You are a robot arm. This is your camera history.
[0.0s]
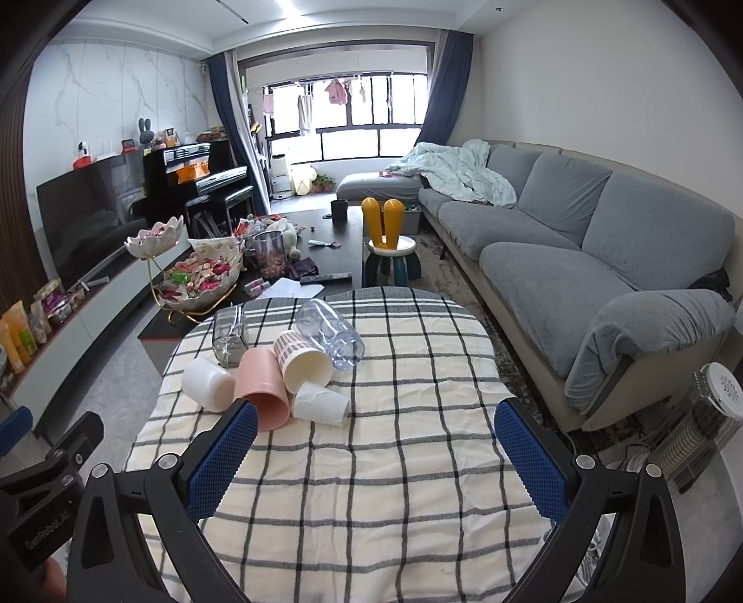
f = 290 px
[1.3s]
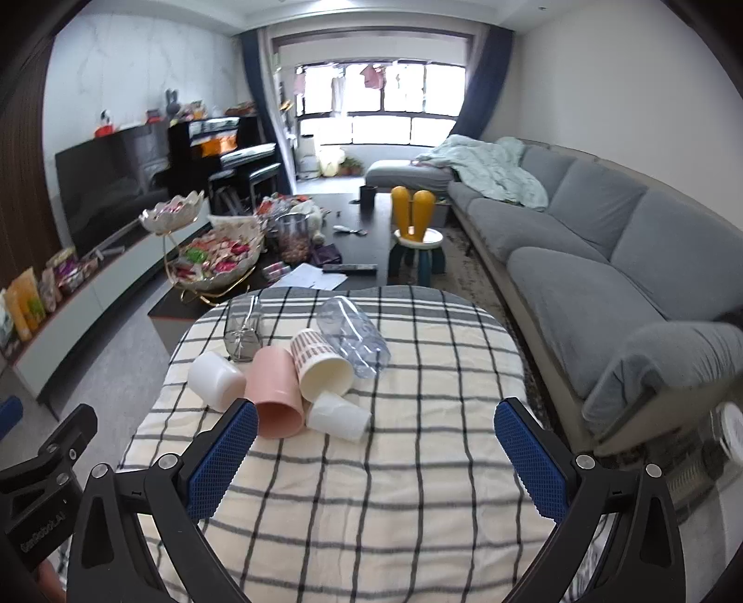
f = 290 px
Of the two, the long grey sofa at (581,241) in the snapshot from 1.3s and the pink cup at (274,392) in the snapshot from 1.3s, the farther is the long grey sofa.
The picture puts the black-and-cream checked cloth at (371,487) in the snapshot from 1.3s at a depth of eleven inches.
